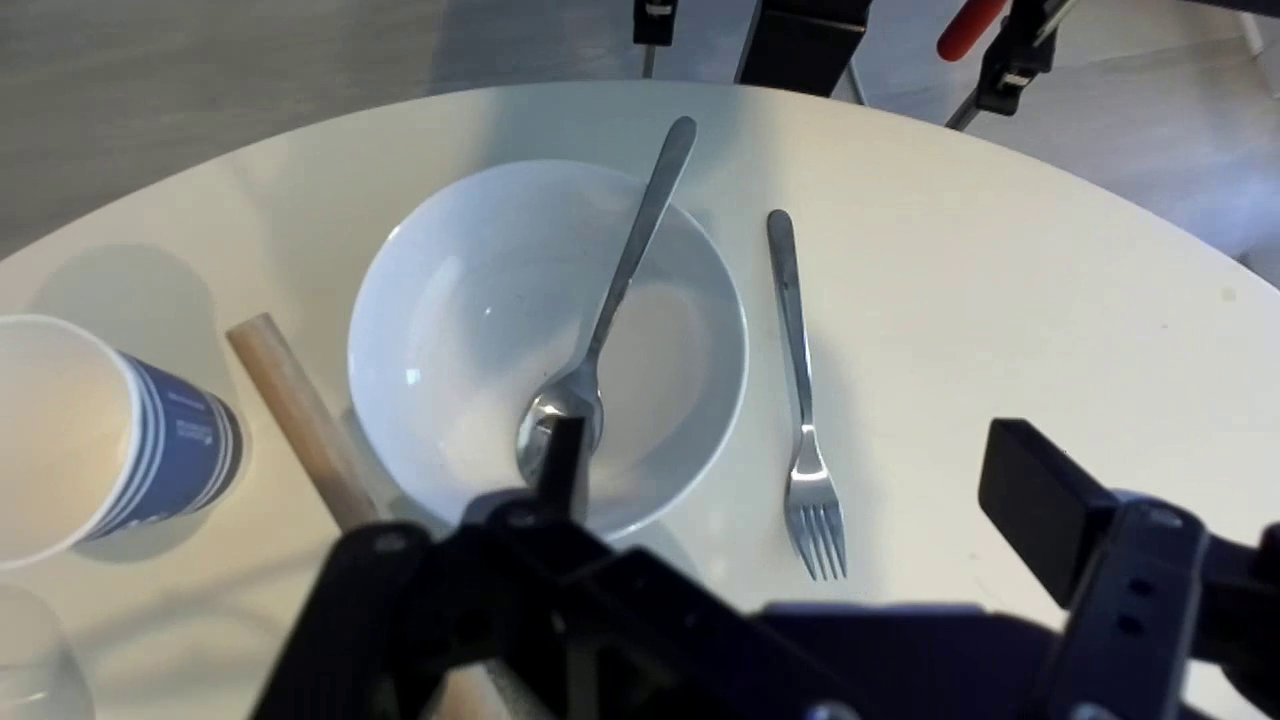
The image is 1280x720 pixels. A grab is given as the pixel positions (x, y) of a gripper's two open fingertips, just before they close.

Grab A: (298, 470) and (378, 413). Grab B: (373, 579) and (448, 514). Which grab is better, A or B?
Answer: A

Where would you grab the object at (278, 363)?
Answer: [[284, 450], [371, 394]]

